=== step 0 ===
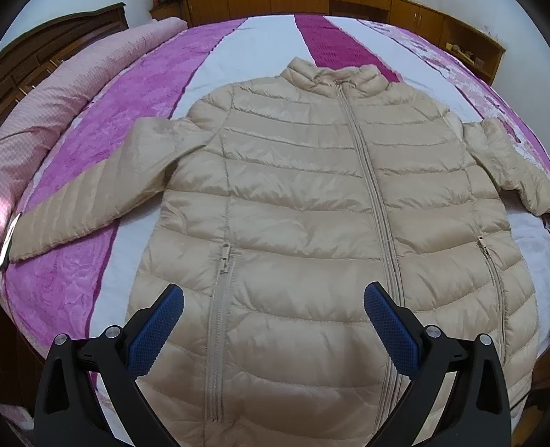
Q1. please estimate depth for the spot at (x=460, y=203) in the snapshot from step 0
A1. Around 174 millimetres

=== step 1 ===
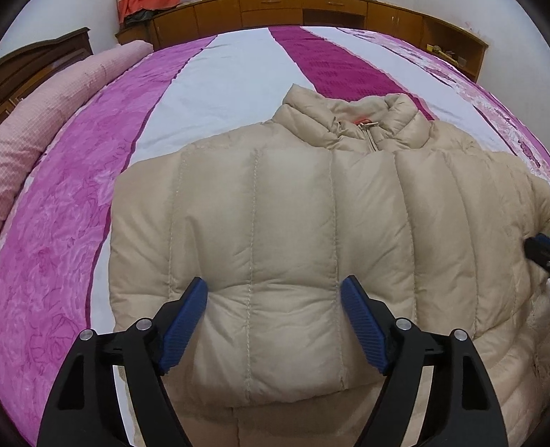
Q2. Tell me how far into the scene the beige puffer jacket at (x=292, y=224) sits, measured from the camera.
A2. Around 114 millimetres

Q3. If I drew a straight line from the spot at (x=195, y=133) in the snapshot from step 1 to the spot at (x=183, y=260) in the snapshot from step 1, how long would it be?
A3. Around 203 millimetres

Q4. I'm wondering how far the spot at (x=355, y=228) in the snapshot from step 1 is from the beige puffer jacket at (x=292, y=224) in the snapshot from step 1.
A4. Around 34 millimetres

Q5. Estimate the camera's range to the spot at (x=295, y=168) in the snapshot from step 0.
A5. Around 214 millimetres

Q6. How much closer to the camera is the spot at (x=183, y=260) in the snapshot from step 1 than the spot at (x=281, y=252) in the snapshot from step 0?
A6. 62 millimetres

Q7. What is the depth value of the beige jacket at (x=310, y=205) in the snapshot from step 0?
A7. Around 189 millimetres

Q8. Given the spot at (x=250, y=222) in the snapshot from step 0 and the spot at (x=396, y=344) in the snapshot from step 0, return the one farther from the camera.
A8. The spot at (x=250, y=222) in the snapshot from step 0

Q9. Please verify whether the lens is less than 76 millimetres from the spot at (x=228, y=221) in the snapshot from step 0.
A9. No

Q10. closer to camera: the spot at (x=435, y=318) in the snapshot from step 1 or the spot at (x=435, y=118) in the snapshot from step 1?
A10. The spot at (x=435, y=318) in the snapshot from step 1

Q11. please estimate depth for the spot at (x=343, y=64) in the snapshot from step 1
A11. Around 366 millimetres

